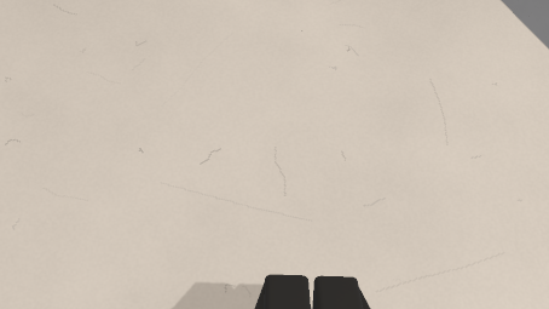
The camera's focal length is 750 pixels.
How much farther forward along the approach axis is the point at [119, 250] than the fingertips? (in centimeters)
2.1 cm.
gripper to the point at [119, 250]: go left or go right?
Left, judging by the image.
